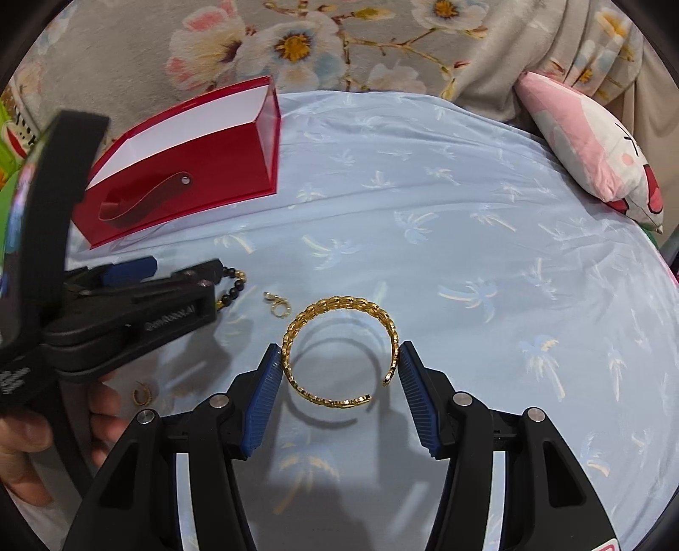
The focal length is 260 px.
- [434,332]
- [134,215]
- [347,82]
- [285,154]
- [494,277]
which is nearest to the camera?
[434,332]

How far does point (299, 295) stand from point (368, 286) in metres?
0.05

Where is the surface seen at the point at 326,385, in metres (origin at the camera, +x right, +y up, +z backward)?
(-0.008, -0.061, -0.150)

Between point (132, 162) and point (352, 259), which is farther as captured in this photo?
point (132, 162)

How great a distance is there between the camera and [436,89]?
0.43 metres

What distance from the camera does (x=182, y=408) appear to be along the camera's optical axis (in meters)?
0.14

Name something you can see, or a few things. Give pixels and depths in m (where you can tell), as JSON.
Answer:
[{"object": "open gold chain bangle", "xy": [339, 352]}, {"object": "floral blanket", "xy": [296, 43]}, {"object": "pale blue sheet", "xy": [446, 203], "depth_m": 0.261}]

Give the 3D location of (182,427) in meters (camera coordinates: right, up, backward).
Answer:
(-0.050, -0.045, -0.062)

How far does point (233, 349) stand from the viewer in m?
0.17

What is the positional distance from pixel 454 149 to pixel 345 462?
42.8 centimetres

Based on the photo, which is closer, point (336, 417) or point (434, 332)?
point (336, 417)

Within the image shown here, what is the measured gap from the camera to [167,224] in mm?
269

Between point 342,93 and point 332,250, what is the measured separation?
38.7 cm

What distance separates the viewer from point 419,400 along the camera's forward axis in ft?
0.28

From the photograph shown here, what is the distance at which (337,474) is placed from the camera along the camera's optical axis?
11.6cm

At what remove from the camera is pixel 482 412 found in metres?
0.07

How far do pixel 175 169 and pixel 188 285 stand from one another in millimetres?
207

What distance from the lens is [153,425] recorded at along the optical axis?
0.179 feet
